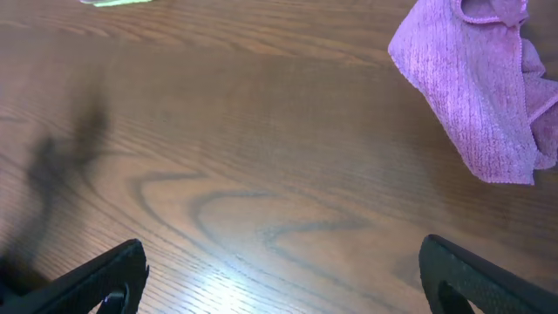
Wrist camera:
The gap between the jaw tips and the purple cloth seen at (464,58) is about 25.5 centimeters.
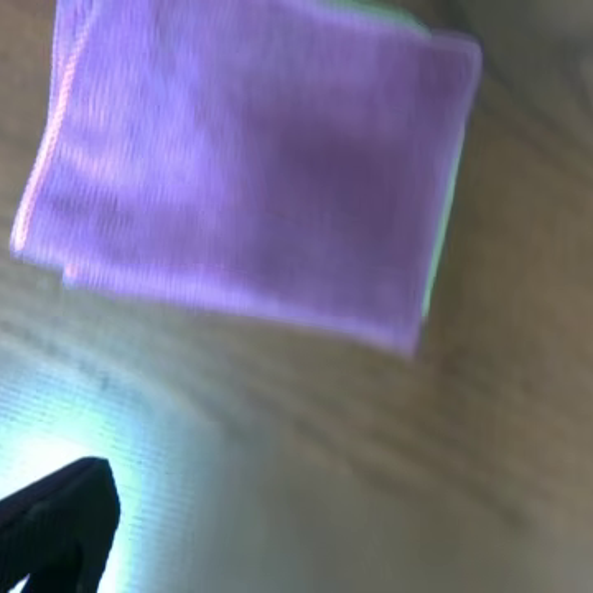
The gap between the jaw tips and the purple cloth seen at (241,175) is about 14.2 centimeters.
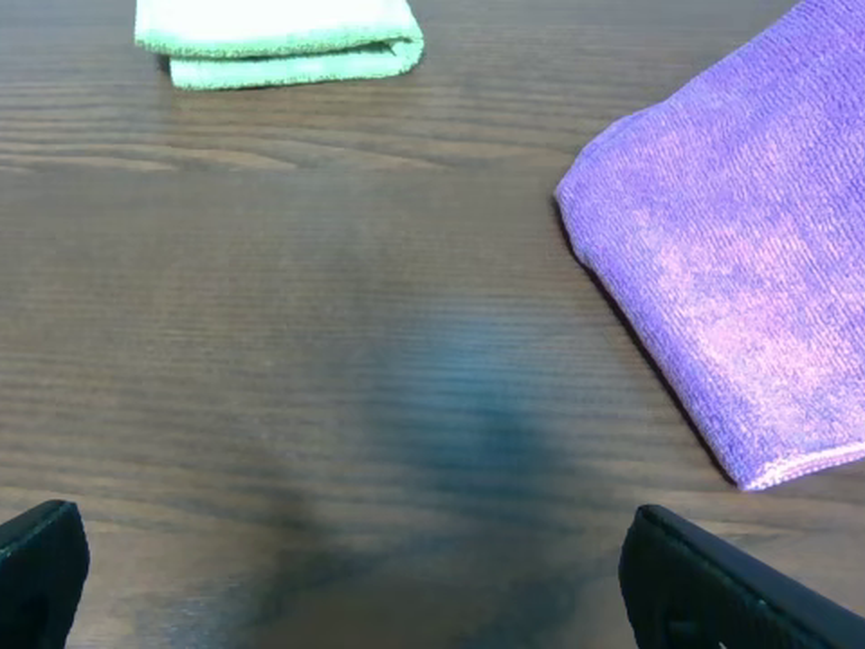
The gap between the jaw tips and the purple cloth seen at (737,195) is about 22.7 centimeters.
